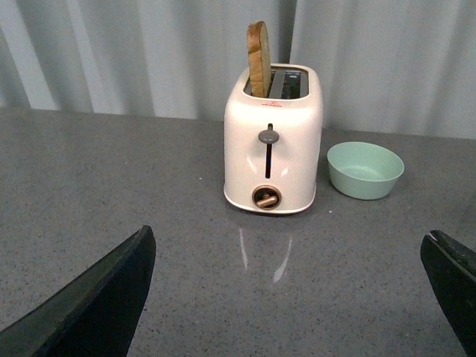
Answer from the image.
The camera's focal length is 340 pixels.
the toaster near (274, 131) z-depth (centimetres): 38.6
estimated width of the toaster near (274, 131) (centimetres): 12.1
